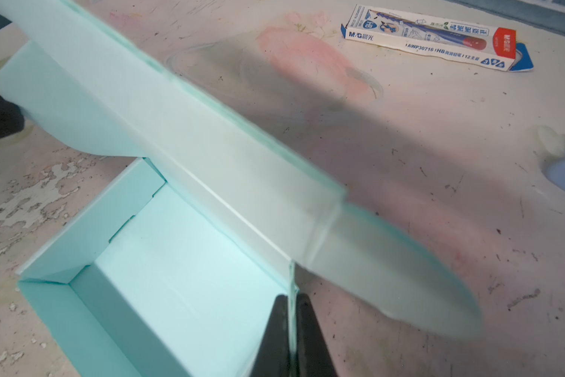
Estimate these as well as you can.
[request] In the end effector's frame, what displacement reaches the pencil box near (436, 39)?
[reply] 173mm to the right, 76mm up and 256mm forward.
